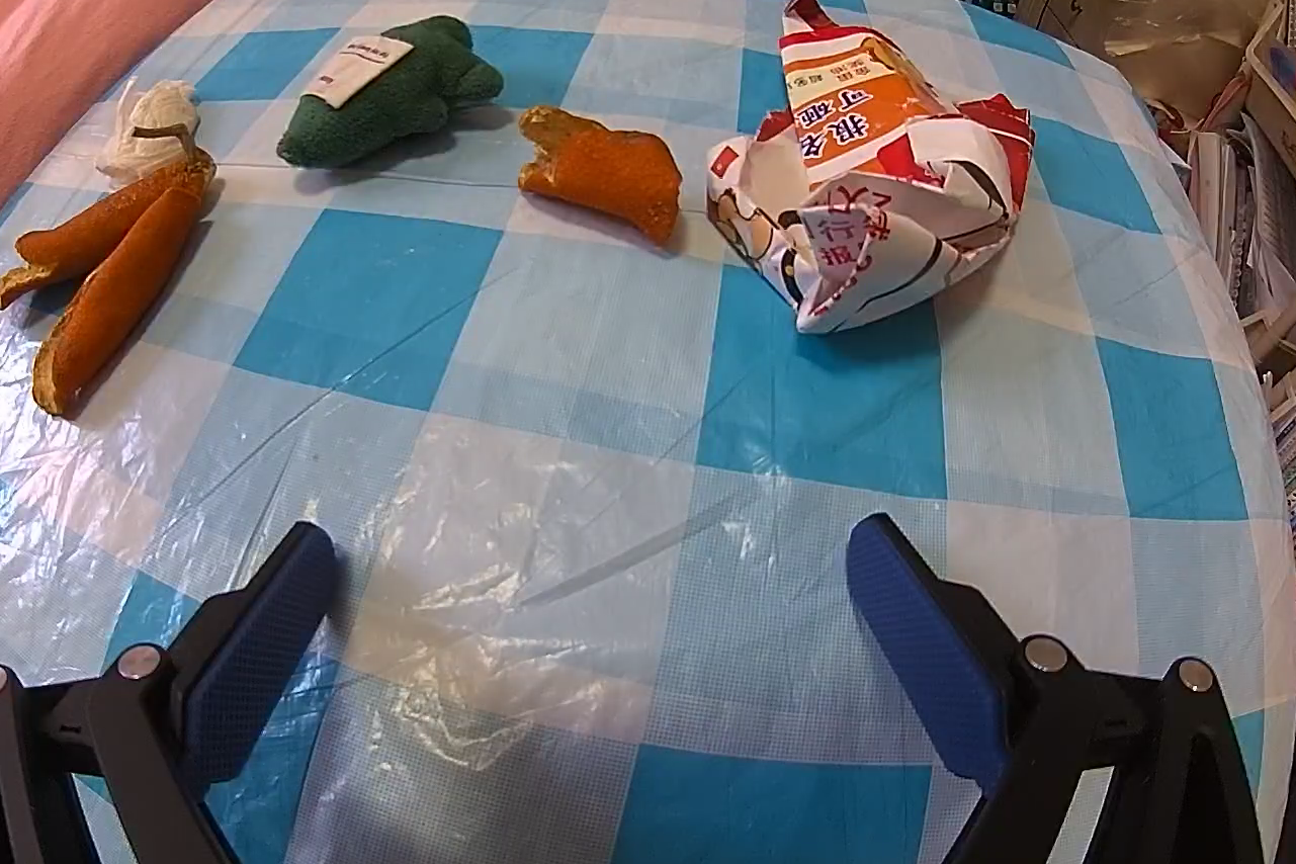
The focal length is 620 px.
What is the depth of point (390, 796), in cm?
8.5
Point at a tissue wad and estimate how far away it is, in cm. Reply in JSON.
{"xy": [152, 127], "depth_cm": 17.7}
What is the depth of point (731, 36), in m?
0.21
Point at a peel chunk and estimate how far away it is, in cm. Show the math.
Pixel: (604, 170)
Edge pixels: (583, 210), (614, 130)
Apparent size = √((614 - 583)² + (210 - 130)²) = 86 px
Actual size ≈ 2.2 cm
Distance from the camera = focal length · actual size / apparent size = 620 · 2.2 / 86 = 15.9 cm
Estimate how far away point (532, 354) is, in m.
0.14
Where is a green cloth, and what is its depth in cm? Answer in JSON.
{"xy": [390, 92], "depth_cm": 16.2}
